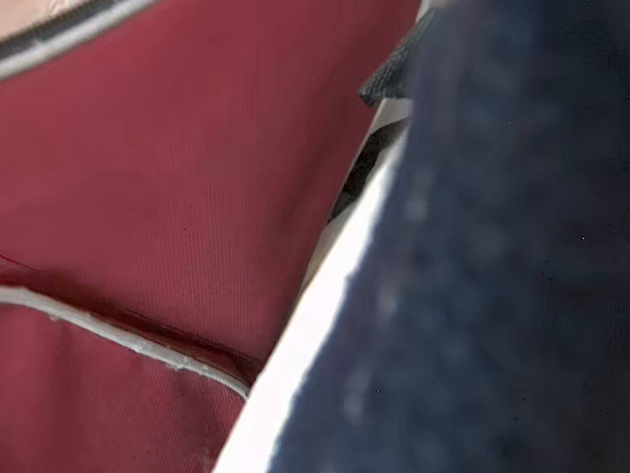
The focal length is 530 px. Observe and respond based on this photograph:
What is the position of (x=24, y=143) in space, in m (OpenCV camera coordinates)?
(-0.073, -0.022, 0.121)

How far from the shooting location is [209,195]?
156 mm

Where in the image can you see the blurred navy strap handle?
(609, 325)

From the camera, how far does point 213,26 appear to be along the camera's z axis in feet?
0.463

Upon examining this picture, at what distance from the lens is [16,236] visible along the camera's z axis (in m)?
0.124

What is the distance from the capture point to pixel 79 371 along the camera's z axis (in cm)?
14.4

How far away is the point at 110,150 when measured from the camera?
13.4 centimetres

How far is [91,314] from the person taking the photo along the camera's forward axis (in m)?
0.140

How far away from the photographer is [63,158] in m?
0.127

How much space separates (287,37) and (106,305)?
0.090 m

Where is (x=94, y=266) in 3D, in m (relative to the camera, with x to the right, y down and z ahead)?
(-0.063, 0.008, 0.139)

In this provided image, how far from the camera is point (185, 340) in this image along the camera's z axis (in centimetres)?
16.8
